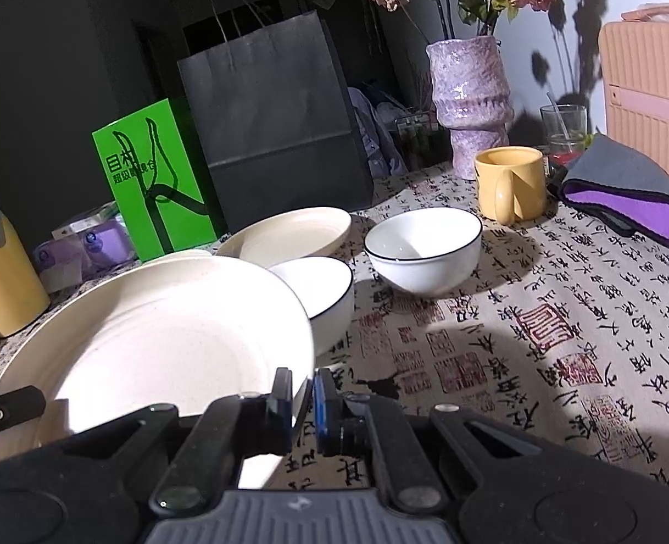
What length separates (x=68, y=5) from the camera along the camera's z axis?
83.77 inches

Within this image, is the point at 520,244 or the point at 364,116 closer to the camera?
the point at 520,244

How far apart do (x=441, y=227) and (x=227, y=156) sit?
412 mm

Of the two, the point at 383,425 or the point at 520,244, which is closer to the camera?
the point at 383,425

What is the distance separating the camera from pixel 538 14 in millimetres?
810

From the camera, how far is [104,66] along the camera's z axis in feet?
7.867

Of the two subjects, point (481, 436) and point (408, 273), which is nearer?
point (481, 436)

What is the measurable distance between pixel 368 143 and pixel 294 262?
3.184 ft

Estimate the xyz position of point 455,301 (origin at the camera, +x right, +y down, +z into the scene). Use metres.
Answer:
(0.116, 0.028, 0.382)

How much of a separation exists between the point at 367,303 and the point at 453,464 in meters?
0.349

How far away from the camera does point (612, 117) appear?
0.509m

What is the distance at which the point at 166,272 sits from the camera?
227 mm

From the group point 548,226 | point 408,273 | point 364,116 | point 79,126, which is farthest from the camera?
point 79,126

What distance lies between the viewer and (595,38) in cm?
63.2

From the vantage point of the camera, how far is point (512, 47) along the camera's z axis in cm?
103.9

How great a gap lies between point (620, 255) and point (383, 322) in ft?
0.914

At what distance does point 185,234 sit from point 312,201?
0.820 feet

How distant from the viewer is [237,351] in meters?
0.190

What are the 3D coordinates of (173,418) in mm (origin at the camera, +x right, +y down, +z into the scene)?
(-35, 32, 81)

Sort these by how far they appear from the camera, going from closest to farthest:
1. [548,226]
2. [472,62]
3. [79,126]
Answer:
[548,226] → [472,62] → [79,126]

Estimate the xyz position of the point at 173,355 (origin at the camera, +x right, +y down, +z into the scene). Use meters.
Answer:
(-0.083, 0.043, 0.197)

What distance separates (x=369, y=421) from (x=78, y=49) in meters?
3.388

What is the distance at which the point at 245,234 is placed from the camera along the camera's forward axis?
0.645 meters
